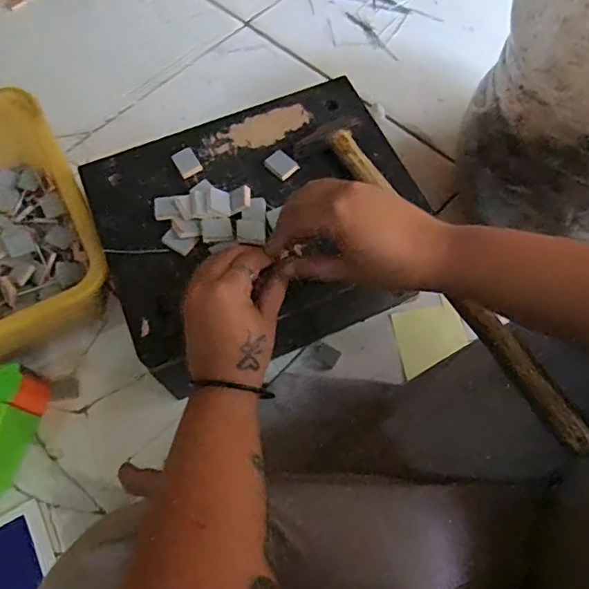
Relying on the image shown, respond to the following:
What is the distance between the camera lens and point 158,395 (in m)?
0.514

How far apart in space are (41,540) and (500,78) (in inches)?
23.47

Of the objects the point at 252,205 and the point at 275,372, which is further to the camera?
the point at 275,372

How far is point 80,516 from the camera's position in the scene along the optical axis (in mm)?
487

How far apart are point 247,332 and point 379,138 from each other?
247 millimetres

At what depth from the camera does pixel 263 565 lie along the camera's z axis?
0.857 ft

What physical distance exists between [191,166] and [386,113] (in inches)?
12.39

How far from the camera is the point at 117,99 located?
70.3cm

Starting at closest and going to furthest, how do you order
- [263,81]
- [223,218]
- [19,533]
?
[223,218] < [19,533] < [263,81]

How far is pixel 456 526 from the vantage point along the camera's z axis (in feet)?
1.209

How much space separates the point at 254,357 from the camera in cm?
35.5

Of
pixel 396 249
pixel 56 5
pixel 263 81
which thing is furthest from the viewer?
pixel 56 5

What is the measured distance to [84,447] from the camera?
0.511m

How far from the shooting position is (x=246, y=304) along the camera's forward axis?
1.165 ft

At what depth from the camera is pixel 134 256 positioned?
1.435 ft

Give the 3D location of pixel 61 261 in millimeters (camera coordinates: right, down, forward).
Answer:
(-239, -34, 526)

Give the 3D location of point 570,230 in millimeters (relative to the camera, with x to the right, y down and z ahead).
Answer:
(254, -59, 471)

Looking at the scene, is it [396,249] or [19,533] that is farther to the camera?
[19,533]

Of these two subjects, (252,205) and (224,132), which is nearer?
(252,205)

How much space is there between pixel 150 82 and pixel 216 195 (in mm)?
360

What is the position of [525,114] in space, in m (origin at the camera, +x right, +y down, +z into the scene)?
(0.196, -0.152, 0.434)

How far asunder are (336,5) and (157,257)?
0.539 meters

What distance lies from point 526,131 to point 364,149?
139mm
